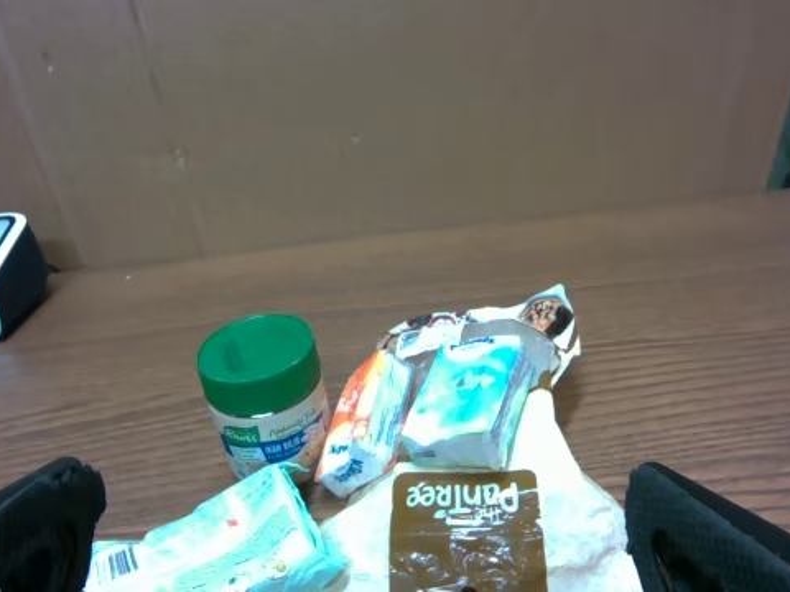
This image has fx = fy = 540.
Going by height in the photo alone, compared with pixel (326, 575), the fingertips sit higher.
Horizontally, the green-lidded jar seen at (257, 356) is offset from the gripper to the left.
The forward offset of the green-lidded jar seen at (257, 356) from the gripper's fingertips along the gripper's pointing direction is 7 inches.
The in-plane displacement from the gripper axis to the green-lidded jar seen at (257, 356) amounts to 2 inches left and 3 inches down.
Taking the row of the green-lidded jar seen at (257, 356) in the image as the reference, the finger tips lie below it.
